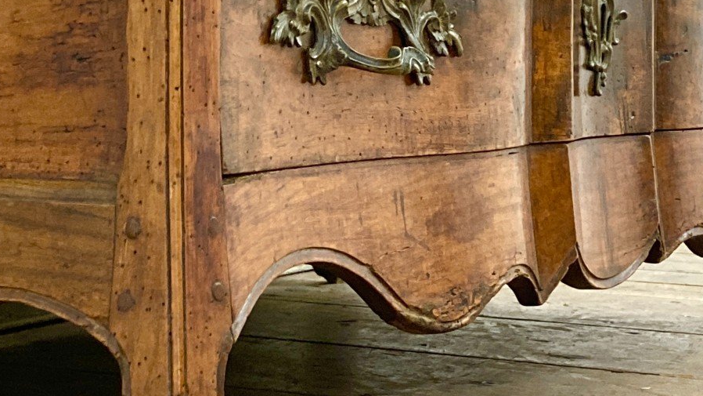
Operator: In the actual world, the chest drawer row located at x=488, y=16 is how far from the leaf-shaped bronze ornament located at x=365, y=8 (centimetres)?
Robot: Approx. 20.9 cm
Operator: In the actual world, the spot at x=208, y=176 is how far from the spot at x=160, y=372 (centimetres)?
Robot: Approx. 16.7 cm
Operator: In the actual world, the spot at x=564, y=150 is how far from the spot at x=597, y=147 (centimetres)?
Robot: Approx. 9.3 cm
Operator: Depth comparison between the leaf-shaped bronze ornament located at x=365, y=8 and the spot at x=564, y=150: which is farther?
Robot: The spot at x=564, y=150
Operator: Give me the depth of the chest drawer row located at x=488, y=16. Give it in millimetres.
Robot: Approx. 1913 mm
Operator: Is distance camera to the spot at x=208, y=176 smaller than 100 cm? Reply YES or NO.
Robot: NO
